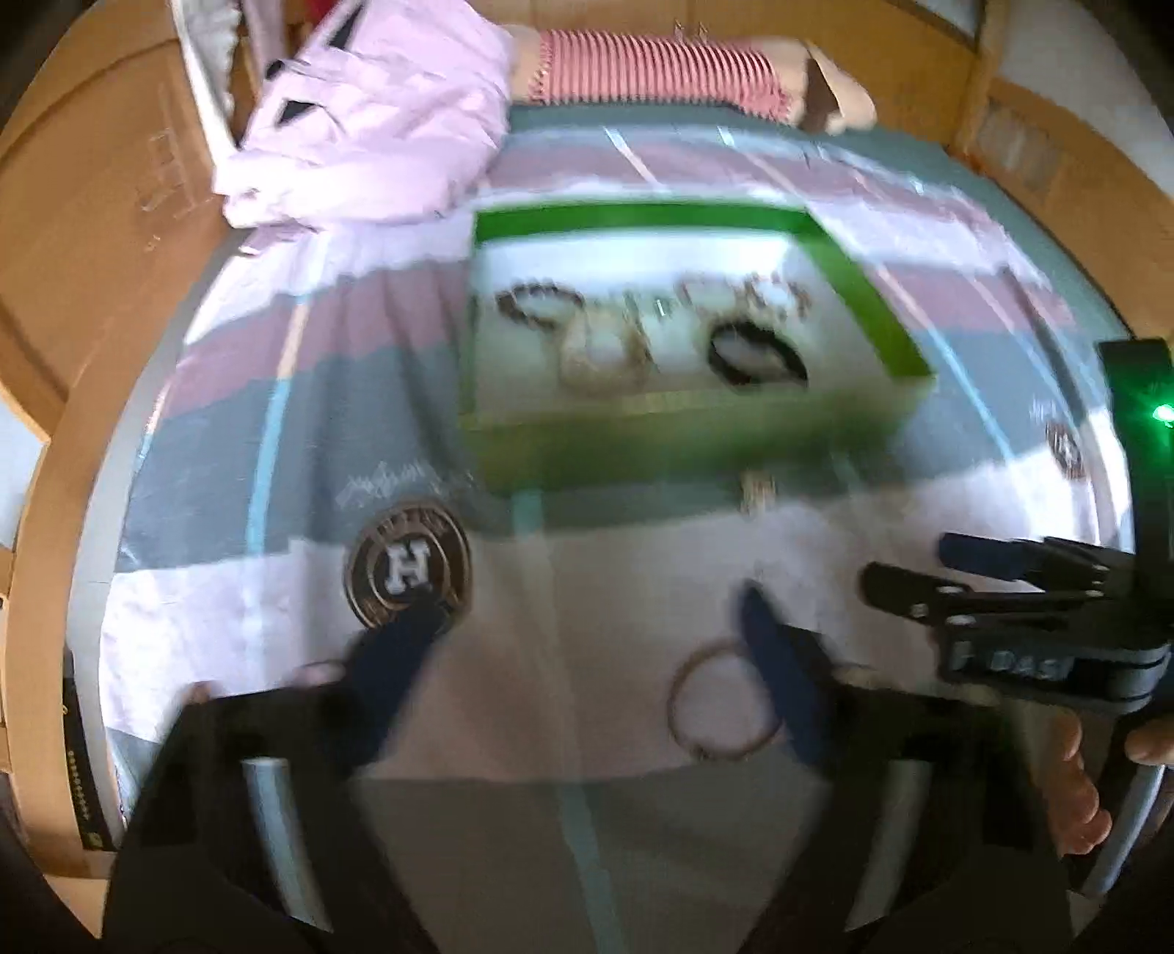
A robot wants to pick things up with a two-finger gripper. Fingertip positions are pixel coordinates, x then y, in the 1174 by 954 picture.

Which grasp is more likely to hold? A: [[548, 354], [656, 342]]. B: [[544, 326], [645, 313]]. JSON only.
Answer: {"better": "A", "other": "slips"}

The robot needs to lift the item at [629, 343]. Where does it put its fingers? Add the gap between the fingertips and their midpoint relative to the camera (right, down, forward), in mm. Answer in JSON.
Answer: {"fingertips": [[550, 347], [607, 349]], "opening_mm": 37, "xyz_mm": [-6, -79, 294]}

